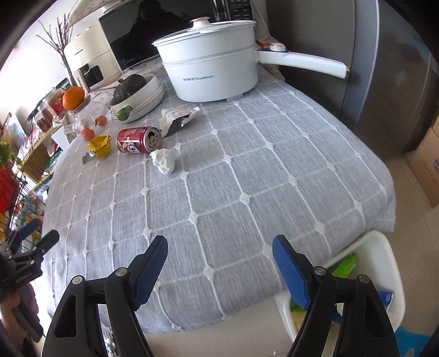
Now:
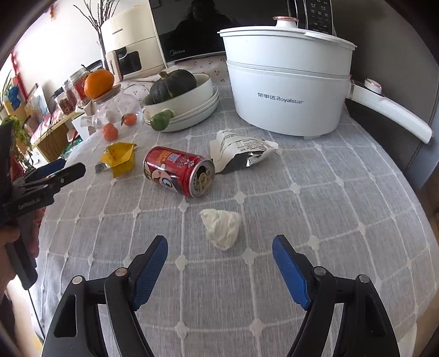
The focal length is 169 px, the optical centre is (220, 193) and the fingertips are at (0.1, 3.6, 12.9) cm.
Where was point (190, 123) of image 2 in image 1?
[146, 111]
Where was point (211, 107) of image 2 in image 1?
[159, 96]
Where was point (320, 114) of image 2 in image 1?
[232, 80]
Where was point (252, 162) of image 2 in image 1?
[184, 123]
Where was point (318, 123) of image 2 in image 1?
[233, 87]
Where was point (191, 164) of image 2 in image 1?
[143, 131]
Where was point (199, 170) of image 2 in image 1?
[149, 134]
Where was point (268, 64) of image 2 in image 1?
[188, 58]
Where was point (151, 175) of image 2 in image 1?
[122, 146]
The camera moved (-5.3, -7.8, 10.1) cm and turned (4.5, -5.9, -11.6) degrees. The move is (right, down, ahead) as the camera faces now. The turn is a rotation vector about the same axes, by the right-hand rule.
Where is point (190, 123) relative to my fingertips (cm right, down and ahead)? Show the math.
Same point in image 1: (146, 111)
Lens distortion: too large to triangulate
Depth by eye ≈ 29.7 cm
Right of the camera ≈ -5.7 cm
Down from the camera ≈ -13.2 cm
Offset = (right, down, depth) - fingertips = (-5.7, -13.2, 29.7) - (0.1, 3.6, 12.9) = (-5.8, -16.8, 16.8) cm
Between the fingers? no
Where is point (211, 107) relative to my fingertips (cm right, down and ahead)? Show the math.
Same point in image 1: (159, 96)
Lens distortion: too large to triangulate
Depth by eye ≈ 30.2 cm
Right of the camera ≈ -1.7 cm
Down from the camera ≈ -16.8 cm
Offset = (right, down, depth) - fingertips = (-1.7, -16.8, 30.2) - (0.1, 3.6, 12.9) = (-1.8, -20.4, 17.3) cm
Between the fingers? no
